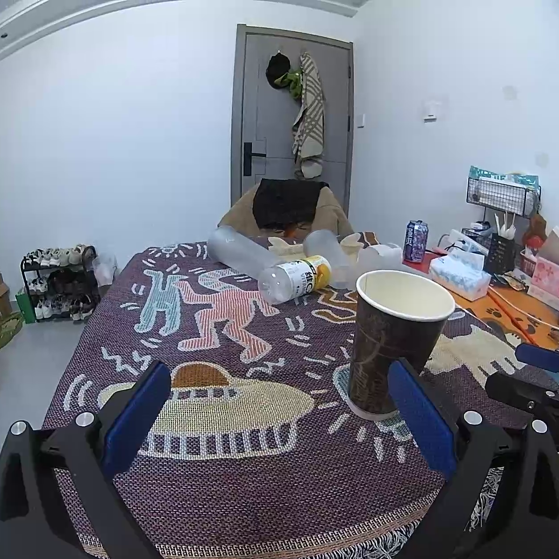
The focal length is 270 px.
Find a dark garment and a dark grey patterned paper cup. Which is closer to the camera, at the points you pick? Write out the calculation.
Dark garment: pixel (289, 201), depth ≈ 114.7 cm
Dark grey patterned paper cup: pixel (417, 318), depth ≈ 17.5 cm
Compare the depths: 17.5 < 114.7
Closer to the camera: dark grey patterned paper cup
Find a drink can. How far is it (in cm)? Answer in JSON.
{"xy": [417, 229], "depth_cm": 66.7}
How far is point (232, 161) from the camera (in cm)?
169.8
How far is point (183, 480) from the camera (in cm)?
17.7
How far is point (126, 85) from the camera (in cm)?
126.2
